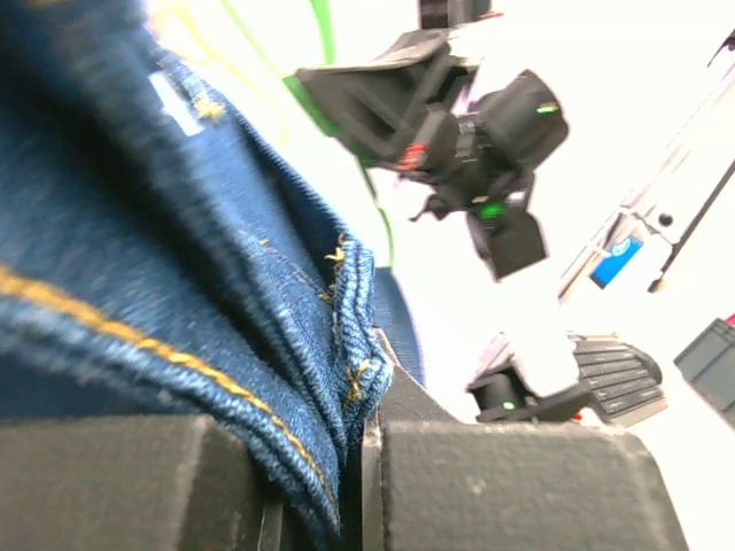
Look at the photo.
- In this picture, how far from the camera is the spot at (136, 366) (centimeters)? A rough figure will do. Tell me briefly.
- Roughly 7 cm from the viewpoint.
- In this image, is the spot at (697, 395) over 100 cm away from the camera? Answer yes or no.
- Yes.
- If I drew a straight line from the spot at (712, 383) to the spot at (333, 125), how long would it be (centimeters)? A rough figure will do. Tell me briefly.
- Roughly 237 cm.
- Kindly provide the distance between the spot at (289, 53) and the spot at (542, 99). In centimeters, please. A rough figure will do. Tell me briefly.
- approx 42 cm
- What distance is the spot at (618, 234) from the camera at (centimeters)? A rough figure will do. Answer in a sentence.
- I'd say 69 cm.
